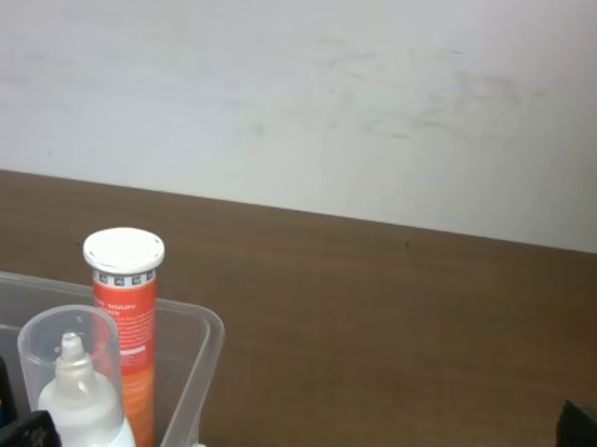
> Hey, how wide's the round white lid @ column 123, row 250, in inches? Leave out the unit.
1.3
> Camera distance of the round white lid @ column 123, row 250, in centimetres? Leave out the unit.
21.2
